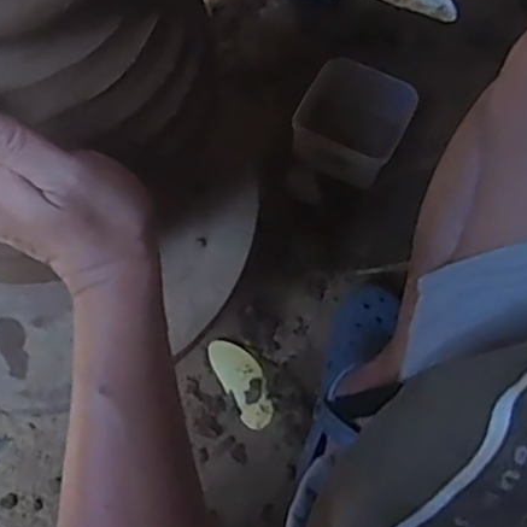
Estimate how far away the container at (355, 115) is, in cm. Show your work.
Opposite edges: (376, 69), (323, 175)
True span: about 16.0 cm
Span in pixels = sqrt((376 - 323)^2 + (175 - 69)^2) = 119 px
Focal length: about 720 px
Distance = focal length * true span / span in pixels = 720 * 16.0 / 119 = 96.8 cm
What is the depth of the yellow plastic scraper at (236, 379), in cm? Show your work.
Opposite edges: (217, 339), (266, 427)
True span: about 12.1 cm
Span in pixels = sqrt((266 - 217)^2 + (427 - 339)^2) = 101 px
Distance = focal length * true span / span in pixels = 720 * 12.1 / 101 = 86.3 cm
